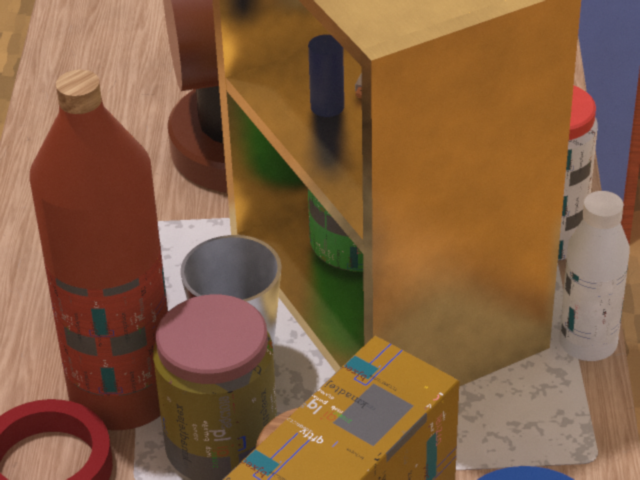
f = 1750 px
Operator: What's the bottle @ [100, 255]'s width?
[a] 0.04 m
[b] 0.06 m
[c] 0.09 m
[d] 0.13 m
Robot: c
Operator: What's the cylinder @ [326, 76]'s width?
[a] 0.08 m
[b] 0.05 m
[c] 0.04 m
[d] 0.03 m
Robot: d
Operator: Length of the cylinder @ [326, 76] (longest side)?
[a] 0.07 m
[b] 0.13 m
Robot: a
